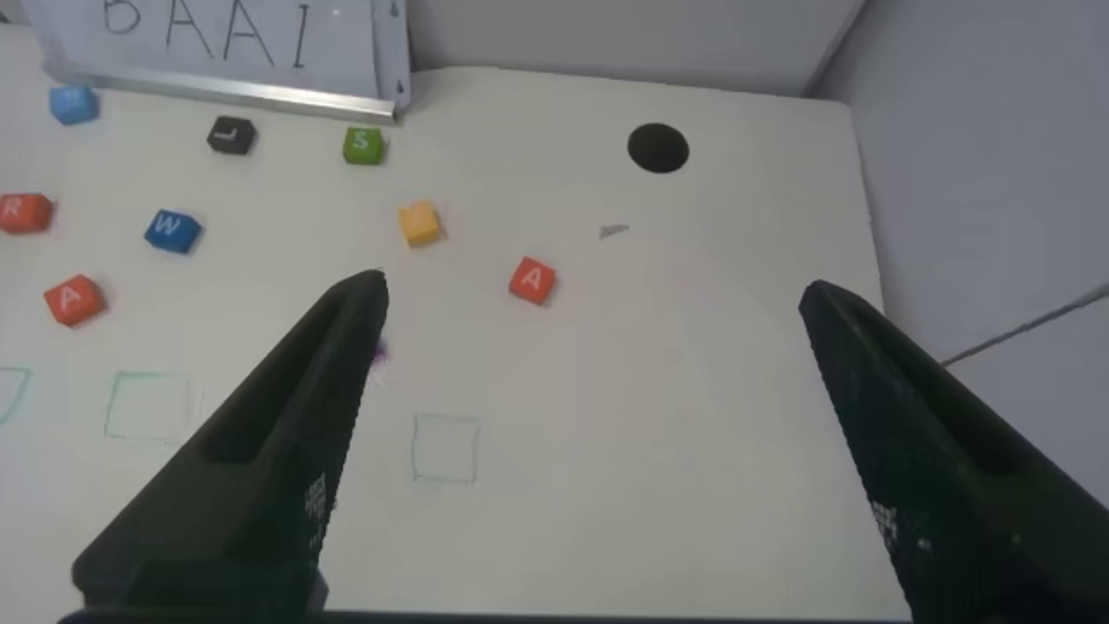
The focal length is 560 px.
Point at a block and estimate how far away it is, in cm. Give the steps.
Location: (75, 300)
Edges: (66, 283), (84, 320)
Size in the image = √((84 - 66)² + (320 - 283)²) = 41 px
Actual size ≈ 3.3 cm
Depth = focal length · actual size / size in the image = 560 · 3.3 / 41 = 45.1 cm
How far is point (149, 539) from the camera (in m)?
0.07
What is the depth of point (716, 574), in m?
0.40
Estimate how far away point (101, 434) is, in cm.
41.6
